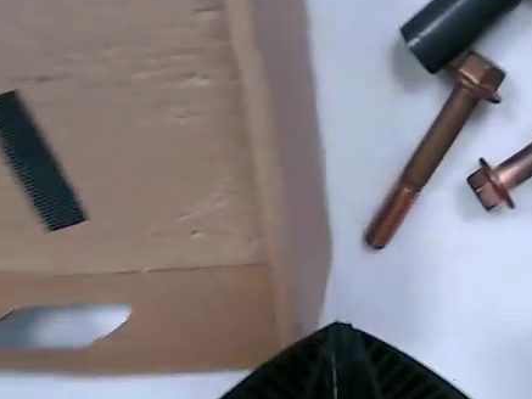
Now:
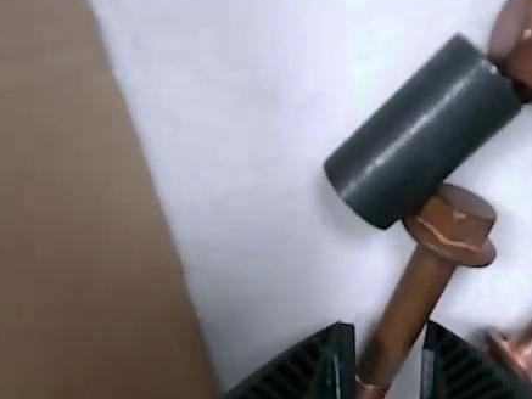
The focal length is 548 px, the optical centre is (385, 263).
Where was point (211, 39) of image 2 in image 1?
out of view
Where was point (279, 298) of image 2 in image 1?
[357, 120]
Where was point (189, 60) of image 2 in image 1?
out of view
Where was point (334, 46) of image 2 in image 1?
out of view
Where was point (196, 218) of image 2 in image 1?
[317, 55]
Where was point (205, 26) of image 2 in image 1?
out of view
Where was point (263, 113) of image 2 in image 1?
out of view
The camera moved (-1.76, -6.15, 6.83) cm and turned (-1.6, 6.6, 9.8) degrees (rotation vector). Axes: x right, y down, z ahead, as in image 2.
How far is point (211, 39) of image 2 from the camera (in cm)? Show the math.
Match in image 1: out of view, so can't triangulate
Depth by eye ~ 10.2 cm
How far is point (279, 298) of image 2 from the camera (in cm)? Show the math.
Match in image 1: (357, 120)
Lens distortion: small
With the camera's turn undone = (357, 120) rotated by (1.6, -6.6, -9.8) degrees = (267, 114)
Shift in y = 114 - 298 = -184 px
Pixels from centre = 114 - 263 = -149 px
Depth = (focal length * move down - pixels from centre * move ahead) / shift = (548 * (-6.15) - (-149) * 6.83) / (-184) = (-3370.2 - (-1017.67)) / (-184) = -2352.53 / (-184) = 12.8 cm
